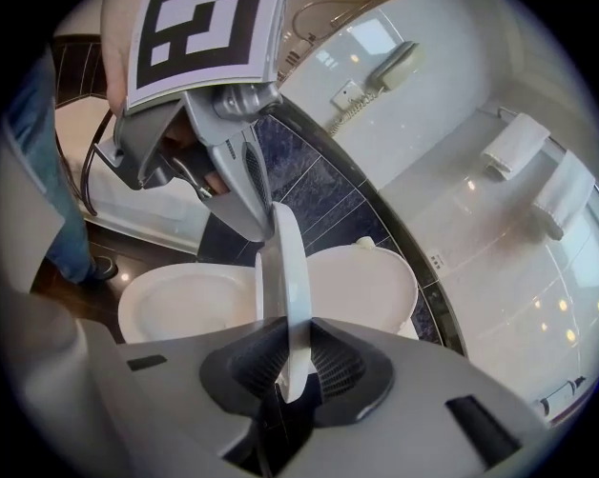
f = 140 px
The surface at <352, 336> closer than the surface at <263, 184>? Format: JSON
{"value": true}
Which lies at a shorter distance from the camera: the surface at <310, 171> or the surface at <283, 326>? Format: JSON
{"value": "surface at <283, 326>"}
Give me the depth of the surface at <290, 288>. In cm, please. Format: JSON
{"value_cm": 10.5}
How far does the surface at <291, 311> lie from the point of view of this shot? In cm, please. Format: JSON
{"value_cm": 10.0}
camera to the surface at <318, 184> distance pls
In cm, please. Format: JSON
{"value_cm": 55.7}
